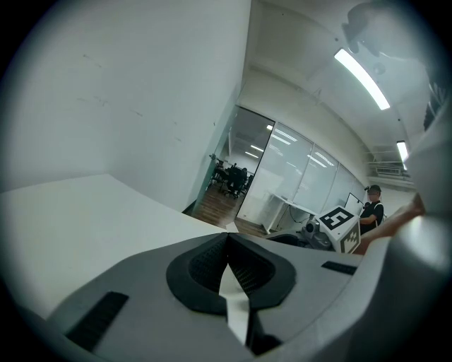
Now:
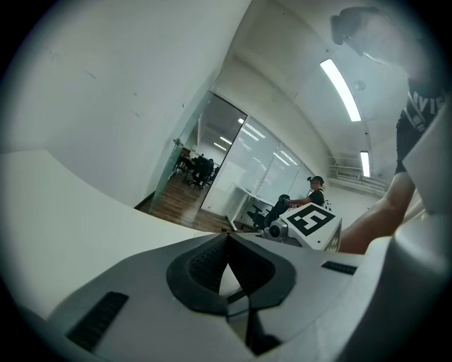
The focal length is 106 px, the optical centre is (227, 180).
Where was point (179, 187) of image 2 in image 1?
[215, 196]
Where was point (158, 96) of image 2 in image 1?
[193, 120]
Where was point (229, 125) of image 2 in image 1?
[257, 132]
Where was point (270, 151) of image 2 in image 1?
[303, 154]
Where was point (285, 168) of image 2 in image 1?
[322, 170]
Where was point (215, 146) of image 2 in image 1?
[246, 155]
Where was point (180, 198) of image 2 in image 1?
[217, 207]
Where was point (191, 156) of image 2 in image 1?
[224, 167]
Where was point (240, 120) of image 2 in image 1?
[269, 127]
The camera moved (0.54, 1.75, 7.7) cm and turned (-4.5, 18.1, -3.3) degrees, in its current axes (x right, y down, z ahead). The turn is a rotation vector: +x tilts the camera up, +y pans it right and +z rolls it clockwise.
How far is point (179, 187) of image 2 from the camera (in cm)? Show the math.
In image 1: (215, 196)
Lens distortion: small
With the camera's turn undone = (215, 196) rotated by (4.5, -18.1, 3.3) degrees = (178, 187)
Disparity in x = 178 - 179 = -1 px, too small to triangulate
Depth by eye ≈ 275.7 cm
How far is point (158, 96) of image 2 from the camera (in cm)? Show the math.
In image 1: (193, 120)
Lens distortion: too large to triangulate
Depth by eye ≈ 54.7 cm
